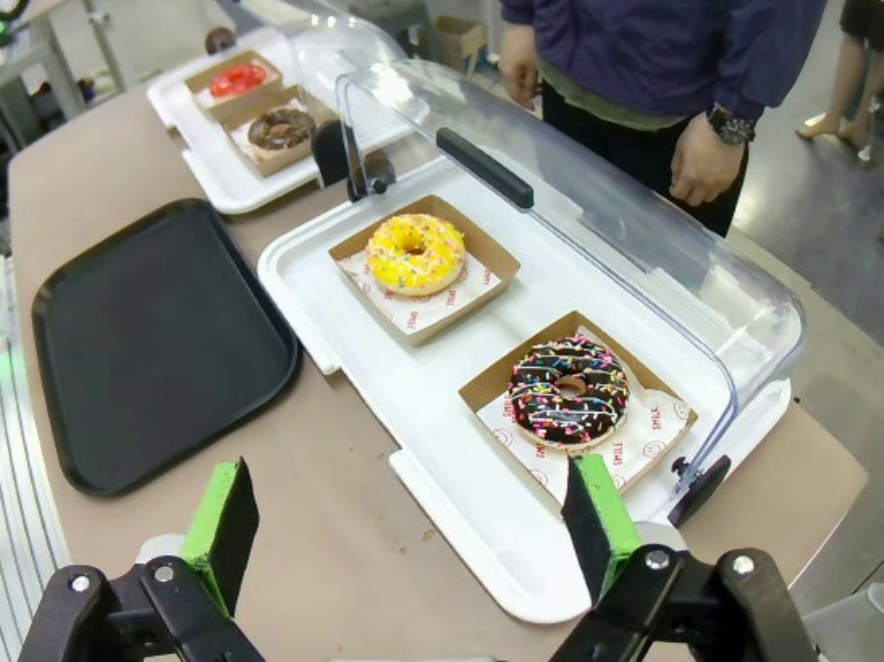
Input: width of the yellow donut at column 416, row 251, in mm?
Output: Approx. 94 millimeters.
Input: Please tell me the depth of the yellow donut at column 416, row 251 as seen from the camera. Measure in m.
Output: Approx. 0.585 meters.
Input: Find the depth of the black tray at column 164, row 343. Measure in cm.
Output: Approx. 58.9 centimeters.
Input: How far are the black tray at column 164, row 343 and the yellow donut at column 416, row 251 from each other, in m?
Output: Approx. 0.290 meters.
